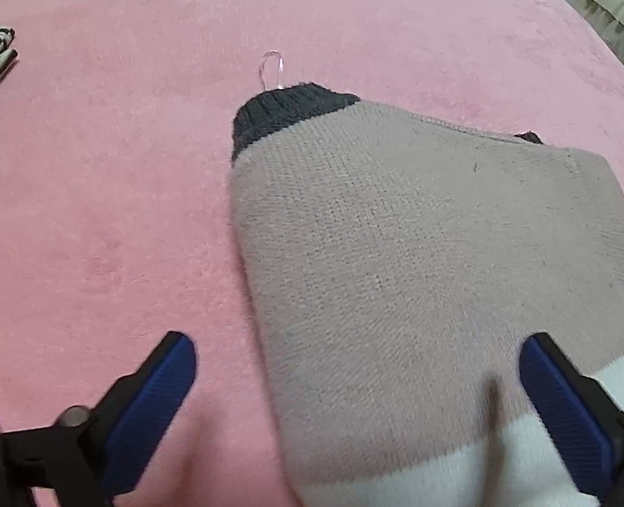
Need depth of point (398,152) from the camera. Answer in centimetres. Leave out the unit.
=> 17.0
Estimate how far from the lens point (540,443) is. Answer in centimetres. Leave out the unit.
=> 11.1
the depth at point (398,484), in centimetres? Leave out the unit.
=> 11.0
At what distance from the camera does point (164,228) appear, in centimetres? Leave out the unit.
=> 20.1
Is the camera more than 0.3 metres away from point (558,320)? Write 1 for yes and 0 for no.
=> 0
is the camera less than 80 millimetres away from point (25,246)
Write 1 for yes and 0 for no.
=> 0
